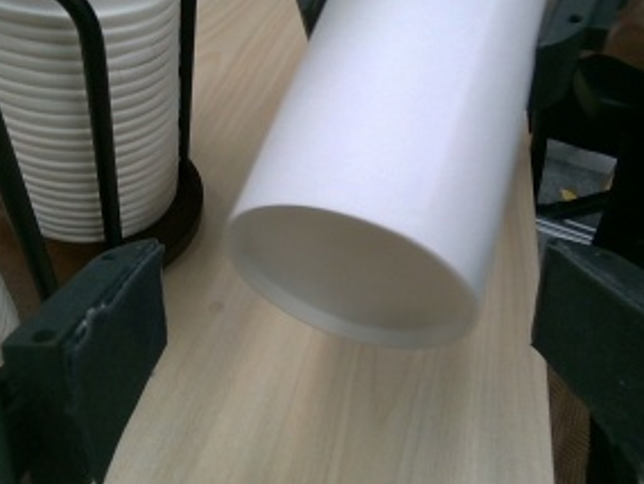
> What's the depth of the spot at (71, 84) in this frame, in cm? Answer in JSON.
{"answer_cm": 15}
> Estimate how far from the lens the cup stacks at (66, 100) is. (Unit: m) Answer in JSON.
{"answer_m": 0.15}
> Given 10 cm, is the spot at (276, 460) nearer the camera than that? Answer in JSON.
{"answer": false}
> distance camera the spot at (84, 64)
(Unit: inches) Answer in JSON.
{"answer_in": 5}
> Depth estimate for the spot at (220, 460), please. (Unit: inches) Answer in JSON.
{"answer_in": 7}
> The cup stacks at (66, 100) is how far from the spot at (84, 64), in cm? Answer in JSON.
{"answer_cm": 3}
